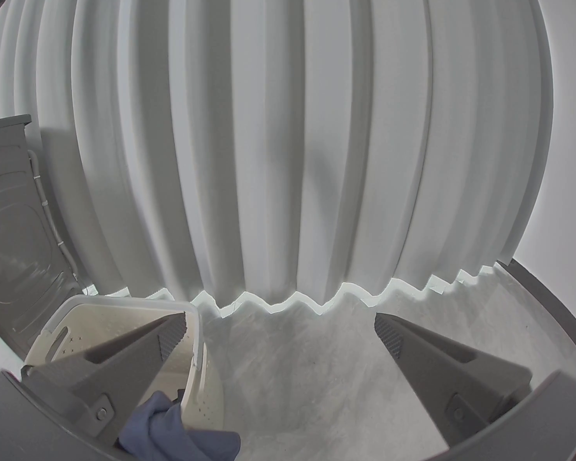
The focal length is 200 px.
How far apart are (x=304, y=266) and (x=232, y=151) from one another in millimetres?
479

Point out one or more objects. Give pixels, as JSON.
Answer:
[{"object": "basket", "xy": [96, 323]}]

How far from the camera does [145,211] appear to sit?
0.57m

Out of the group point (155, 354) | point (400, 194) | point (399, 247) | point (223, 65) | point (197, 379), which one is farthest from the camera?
point (399, 247)

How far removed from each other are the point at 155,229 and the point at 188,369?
45.3 centimetres

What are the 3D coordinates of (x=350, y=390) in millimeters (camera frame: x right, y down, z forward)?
(188, 476, 508)

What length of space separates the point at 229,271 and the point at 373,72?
32.06 inches

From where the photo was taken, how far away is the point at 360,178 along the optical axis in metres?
0.62

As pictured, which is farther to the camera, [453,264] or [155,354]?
[453,264]

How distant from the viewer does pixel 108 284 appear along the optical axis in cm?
70.4

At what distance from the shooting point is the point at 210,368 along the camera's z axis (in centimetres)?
39.4

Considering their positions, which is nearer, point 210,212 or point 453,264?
point 210,212

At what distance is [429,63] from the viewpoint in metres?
0.41

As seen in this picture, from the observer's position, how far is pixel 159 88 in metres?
0.43

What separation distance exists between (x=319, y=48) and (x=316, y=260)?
26.19 inches

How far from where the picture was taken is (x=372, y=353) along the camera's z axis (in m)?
0.61

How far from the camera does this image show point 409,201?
2.023ft

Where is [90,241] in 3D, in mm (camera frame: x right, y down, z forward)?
(-790, 60, 606)
